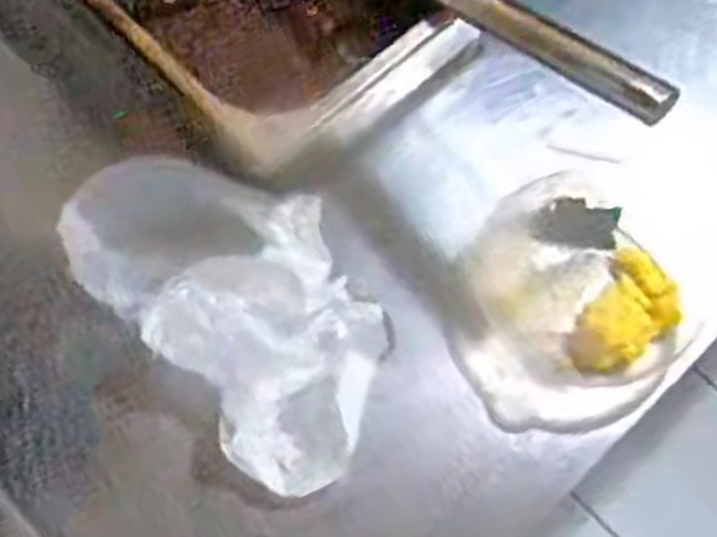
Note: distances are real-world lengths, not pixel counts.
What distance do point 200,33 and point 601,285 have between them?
38.7cm

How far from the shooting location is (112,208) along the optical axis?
73.3cm

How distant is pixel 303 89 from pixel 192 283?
21.3cm

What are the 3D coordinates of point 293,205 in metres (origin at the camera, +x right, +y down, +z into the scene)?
(-0.049, -0.047, 0.747)

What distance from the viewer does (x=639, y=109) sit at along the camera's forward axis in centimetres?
61.1

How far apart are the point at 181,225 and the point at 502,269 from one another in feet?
0.812

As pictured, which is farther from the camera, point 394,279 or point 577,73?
point 394,279

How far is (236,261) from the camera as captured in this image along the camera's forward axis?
0.704 metres

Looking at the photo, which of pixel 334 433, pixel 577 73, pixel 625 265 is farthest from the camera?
pixel 625 265

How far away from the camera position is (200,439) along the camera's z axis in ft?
2.470

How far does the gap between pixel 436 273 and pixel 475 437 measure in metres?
0.133

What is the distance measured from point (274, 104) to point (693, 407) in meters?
1.135

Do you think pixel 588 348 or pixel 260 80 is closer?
pixel 588 348

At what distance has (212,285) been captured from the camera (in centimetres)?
70.0

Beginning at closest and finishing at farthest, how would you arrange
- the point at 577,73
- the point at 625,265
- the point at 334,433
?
the point at 577,73
the point at 334,433
the point at 625,265

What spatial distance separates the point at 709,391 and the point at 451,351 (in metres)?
1.042

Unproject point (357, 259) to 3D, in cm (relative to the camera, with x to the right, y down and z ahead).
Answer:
(-0.1, -0.7, 78.9)

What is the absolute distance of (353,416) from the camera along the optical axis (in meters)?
0.701

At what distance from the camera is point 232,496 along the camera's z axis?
2.429 feet

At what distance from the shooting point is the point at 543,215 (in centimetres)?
78.3

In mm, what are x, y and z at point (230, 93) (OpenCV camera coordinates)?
(-108, -148, 843)

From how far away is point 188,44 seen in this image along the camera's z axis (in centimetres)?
84.0

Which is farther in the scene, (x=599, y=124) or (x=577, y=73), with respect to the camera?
(x=599, y=124)
